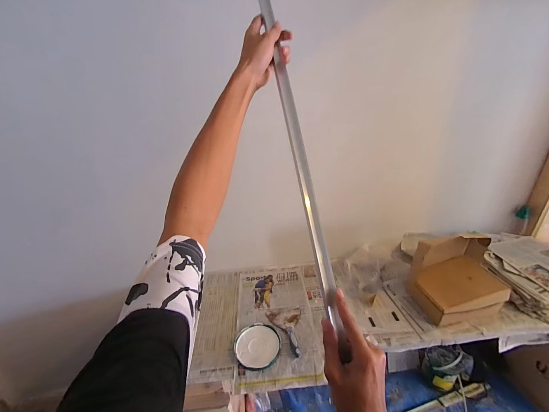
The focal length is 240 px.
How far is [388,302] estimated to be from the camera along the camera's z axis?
1.080 m

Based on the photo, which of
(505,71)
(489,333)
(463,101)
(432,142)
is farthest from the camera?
(432,142)

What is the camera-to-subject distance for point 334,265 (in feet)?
4.288

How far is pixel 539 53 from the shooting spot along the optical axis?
103.7 cm

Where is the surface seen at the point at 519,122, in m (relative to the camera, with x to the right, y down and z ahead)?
(1.186, -0.404, 1.180)

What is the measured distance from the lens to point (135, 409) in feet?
0.696

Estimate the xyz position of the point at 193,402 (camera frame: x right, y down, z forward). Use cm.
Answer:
(-30.9, 74.5, 92.4)

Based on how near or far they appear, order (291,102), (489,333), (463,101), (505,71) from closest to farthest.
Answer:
(291,102) < (489,333) < (505,71) < (463,101)

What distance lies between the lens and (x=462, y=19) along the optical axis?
1.056m

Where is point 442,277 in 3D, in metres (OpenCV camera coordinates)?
(0.719, 0.308, 1.043)

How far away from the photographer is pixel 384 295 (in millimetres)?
1107

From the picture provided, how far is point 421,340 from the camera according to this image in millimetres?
919

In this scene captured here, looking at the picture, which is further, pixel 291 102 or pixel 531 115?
pixel 531 115

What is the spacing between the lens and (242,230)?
54.21 inches

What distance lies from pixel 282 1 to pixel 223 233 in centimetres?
109.7

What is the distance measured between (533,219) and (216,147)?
1808 millimetres

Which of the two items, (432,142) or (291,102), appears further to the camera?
(432,142)

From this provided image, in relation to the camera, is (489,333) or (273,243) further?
(273,243)

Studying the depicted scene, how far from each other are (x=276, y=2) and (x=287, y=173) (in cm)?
74.5

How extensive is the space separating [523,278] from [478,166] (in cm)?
59.9

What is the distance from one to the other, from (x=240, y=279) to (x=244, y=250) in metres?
0.169

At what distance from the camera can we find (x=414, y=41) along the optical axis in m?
1.138

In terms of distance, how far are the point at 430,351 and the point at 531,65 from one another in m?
1.557
